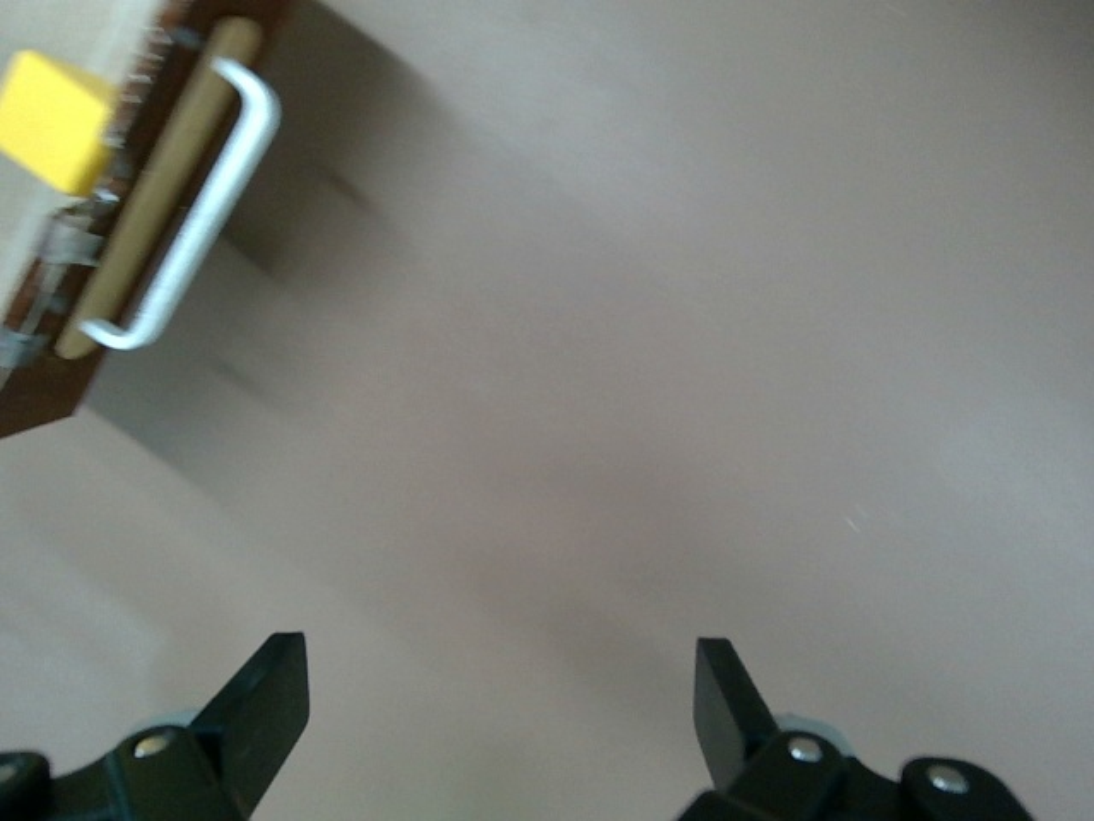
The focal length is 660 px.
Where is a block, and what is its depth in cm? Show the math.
Position in the image: (55, 120)
Edges: (34, 175), (75, 67)
Apparent span = √((75 − 34)² + (175 − 67)²) = 116 px
Real span ≈ 6.0 cm
Distance from the camera = focal length × real span ÷ apparent span = 660 × 6.0 ÷ 116 = 34.1 cm
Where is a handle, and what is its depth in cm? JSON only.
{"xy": [197, 214], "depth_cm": 34.9}
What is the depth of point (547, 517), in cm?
50.5
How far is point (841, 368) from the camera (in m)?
0.461
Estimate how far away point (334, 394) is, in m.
0.505
